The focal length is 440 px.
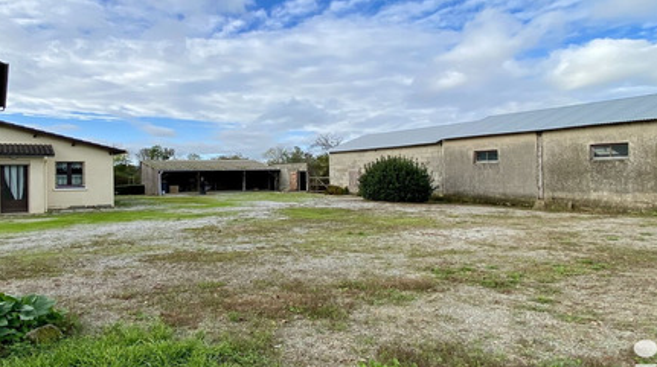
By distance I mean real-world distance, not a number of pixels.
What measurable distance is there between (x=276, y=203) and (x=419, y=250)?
14.1 m

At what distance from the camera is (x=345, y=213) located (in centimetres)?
1558

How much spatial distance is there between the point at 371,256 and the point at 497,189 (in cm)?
1546

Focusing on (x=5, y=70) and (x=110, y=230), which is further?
(x=5, y=70)

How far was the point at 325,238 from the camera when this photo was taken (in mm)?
9527

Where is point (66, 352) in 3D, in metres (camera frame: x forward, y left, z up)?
(2.88, 1.87, -1.21)

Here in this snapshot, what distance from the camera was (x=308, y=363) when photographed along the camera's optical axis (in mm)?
3168

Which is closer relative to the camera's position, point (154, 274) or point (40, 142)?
point (154, 274)

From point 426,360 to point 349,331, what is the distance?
2.49 ft

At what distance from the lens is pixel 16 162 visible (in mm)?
13917

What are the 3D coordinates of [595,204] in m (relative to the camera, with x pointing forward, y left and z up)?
(17.85, -9.58, -0.78)

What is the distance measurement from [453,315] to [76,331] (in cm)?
345

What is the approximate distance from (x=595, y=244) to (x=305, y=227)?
20.0 ft

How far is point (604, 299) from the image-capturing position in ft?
17.5

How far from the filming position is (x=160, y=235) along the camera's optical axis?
9.53 m

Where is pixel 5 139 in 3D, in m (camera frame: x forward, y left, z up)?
(15.36, 12.72, 1.71)

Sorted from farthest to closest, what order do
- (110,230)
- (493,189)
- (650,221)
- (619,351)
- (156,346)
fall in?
(493,189)
(650,221)
(110,230)
(619,351)
(156,346)

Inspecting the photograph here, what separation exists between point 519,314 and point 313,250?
13.1ft

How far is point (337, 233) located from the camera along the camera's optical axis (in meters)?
10.3

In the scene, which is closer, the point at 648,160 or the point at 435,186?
the point at 648,160

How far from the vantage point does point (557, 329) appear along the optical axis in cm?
422

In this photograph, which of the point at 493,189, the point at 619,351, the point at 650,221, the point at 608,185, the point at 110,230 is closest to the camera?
the point at 619,351

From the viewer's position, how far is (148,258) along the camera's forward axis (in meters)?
6.85
